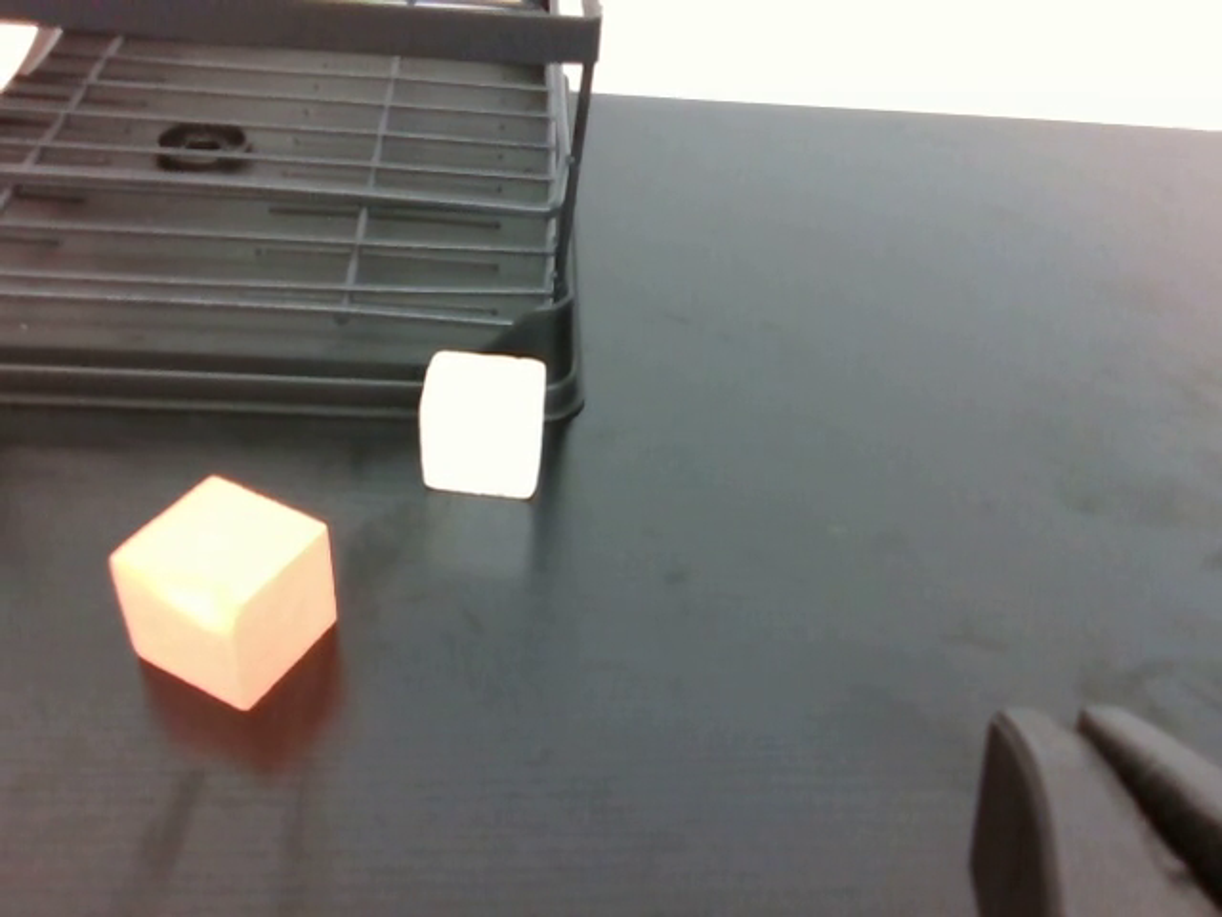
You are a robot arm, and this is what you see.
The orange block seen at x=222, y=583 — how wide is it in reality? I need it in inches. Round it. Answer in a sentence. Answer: A gripper closing on the orange block seen at x=222, y=583 needs an opening of about 2 in.
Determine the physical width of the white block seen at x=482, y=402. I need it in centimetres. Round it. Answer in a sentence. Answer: The estimated width of the white block seen at x=482, y=402 is 4 cm.
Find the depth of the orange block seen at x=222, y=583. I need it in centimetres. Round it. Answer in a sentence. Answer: The camera sees the orange block seen at x=222, y=583 at a depth of 27 cm.
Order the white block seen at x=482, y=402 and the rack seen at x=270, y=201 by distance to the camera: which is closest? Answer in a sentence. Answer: Of the white block seen at x=482, y=402 and the rack seen at x=270, y=201, the shallower in depth is the white block.
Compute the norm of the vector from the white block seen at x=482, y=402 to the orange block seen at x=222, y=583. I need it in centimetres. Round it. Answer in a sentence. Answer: The real-world distance between the white block seen at x=482, y=402 and the orange block seen at x=222, y=583 is approximately 10 cm.
